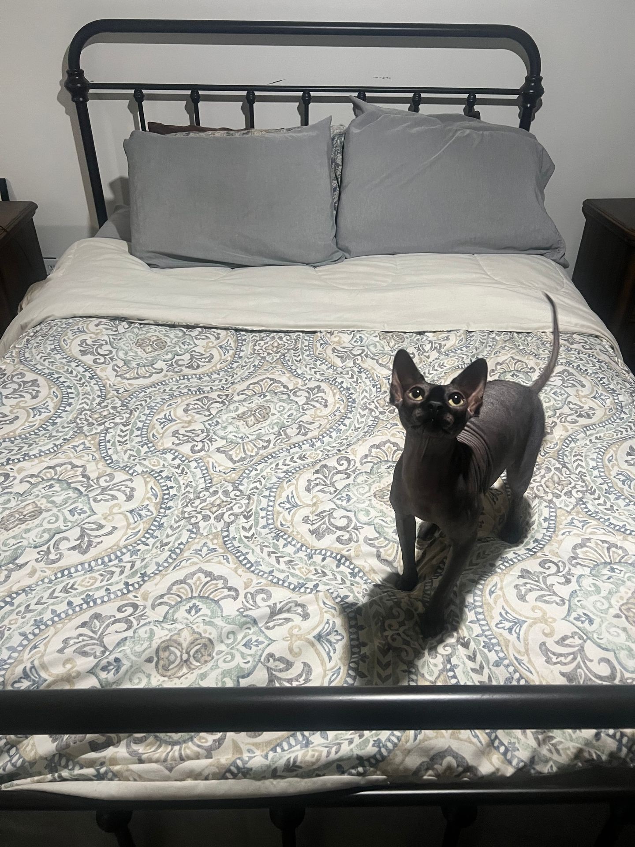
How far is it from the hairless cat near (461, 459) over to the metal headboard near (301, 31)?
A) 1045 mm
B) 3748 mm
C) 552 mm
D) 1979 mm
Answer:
D)
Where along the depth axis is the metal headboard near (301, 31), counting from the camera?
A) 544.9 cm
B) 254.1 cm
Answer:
B)
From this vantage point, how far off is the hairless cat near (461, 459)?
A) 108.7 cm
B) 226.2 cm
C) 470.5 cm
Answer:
A)
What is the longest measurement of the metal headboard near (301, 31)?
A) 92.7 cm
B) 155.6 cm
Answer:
B)
